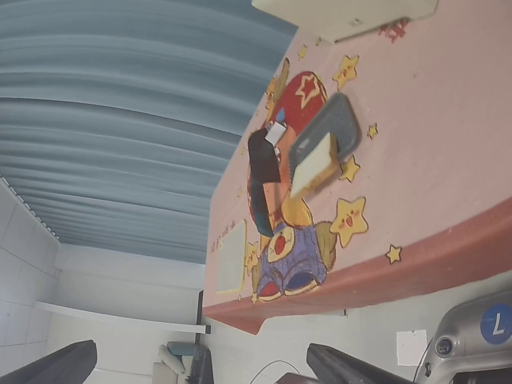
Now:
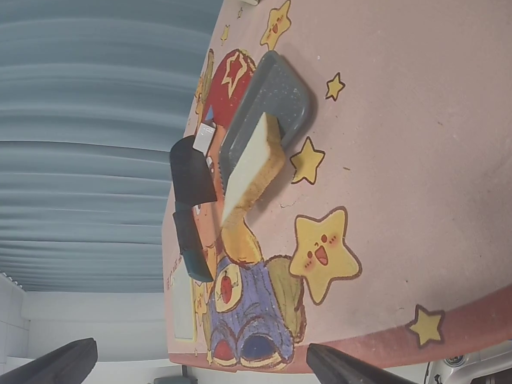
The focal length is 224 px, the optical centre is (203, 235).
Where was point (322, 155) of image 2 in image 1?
[358, 167]
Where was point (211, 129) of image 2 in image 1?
[283, 128]
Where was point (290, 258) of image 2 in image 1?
[331, 222]
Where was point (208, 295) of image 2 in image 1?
[261, 251]
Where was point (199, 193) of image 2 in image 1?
[267, 174]
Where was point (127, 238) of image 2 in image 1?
[169, 205]
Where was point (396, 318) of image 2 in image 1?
[380, 250]
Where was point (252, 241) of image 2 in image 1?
[306, 212]
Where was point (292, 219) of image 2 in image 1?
[335, 200]
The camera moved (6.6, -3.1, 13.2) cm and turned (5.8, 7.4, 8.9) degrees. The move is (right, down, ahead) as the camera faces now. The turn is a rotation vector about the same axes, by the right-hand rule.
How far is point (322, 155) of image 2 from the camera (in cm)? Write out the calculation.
Same point in image 1: (358, 167)
Lens distortion: too large to triangulate
Estimated depth ≈ 14.0 cm
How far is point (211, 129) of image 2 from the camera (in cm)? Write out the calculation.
Same point in image 1: (283, 128)
Lens distortion: too large to triangulate
Estimated depth ≈ 35.0 cm
